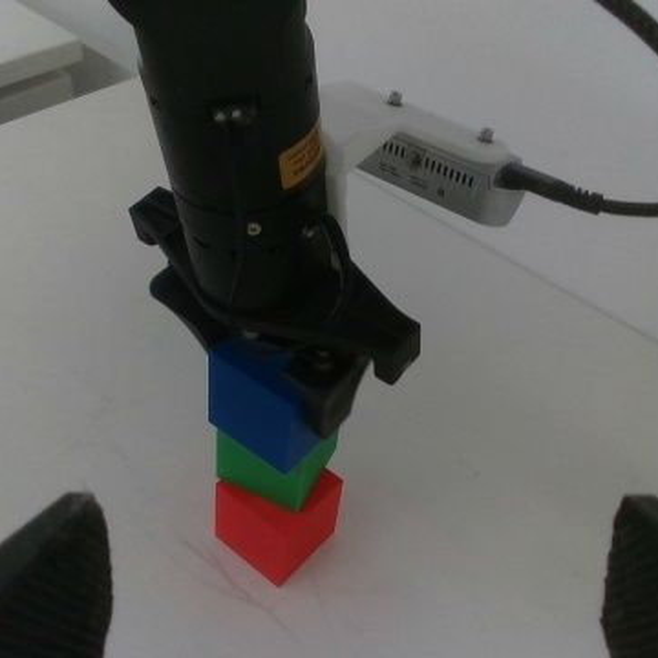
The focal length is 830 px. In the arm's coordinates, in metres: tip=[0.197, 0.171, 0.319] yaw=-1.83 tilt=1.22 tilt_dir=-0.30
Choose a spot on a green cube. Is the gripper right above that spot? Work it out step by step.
Green cube: at (286, 487)
Where the gripper would land: below the picture
Gap right in the picture ≈ 0.002 m
Gap up in the picture ≈ 0.198 m
Picture right, in the arm's axes = (cos(yaw), sin(yaw)) = (cos(-1.83), sin(-1.83)) = (-0.256, -0.967)
Picture up, in the arm's axes = (-sin(yaw), cos(yaw)) = (0.967, -0.256)
Move = gap right * picture right + gap up * picture up = 0.002 * (-0.256, -0.967) + 0.198 * (0.967, -0.256) = (0.191, -0.053) m
New position = tip + move = (0.197, 0.171) + (0.191, -0.053) = (0.388, 0.118) m
Length of the move = sqrt(0.191^2 + (-0.053)^2) = 0.198 m
Lined up (within 0.02 m)? 0.198 >= 0.02, so no
